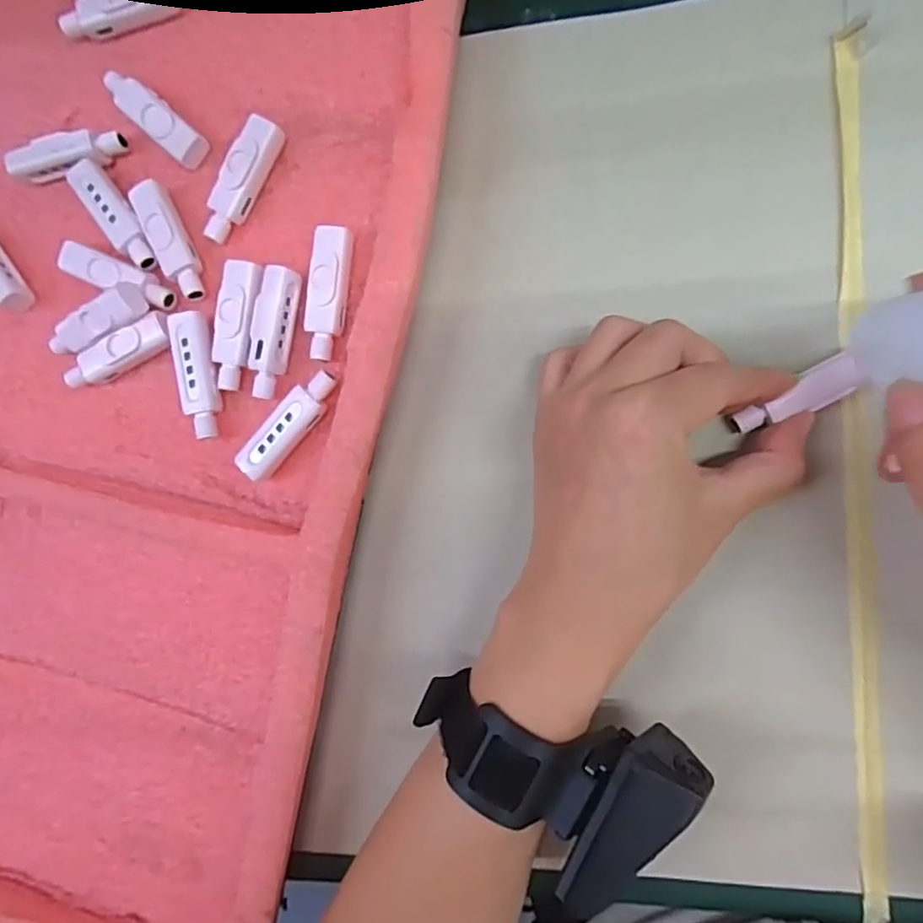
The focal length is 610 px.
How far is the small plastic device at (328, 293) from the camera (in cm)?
26.1
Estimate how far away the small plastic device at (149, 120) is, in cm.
27.7
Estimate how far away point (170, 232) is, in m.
0.27
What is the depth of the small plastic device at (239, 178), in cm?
27.0
